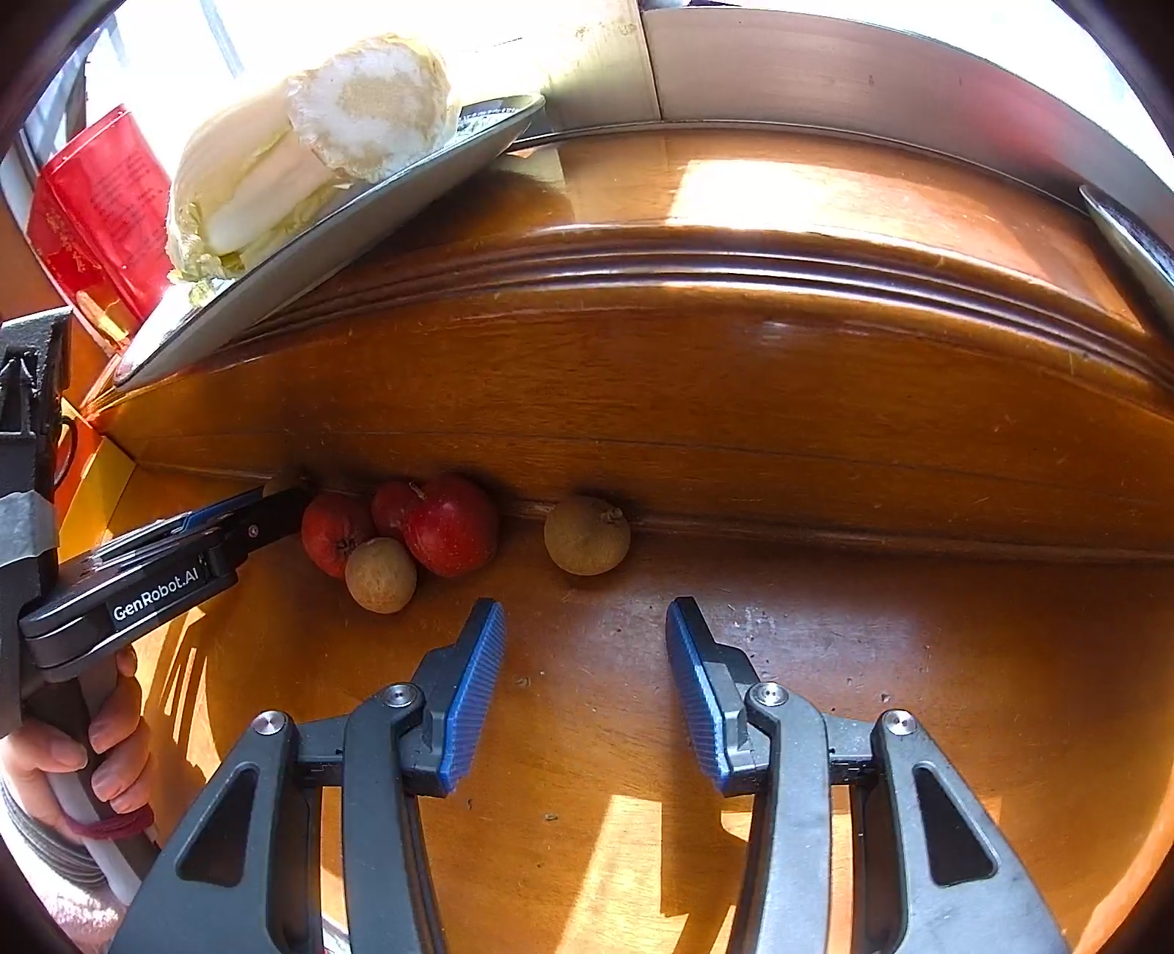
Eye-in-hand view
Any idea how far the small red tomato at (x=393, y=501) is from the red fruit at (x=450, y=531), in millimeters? 34 millimeters
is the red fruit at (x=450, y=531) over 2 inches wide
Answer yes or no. No
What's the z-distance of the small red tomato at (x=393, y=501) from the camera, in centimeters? 15.3 centimeters
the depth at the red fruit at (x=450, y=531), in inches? 5.3 inches
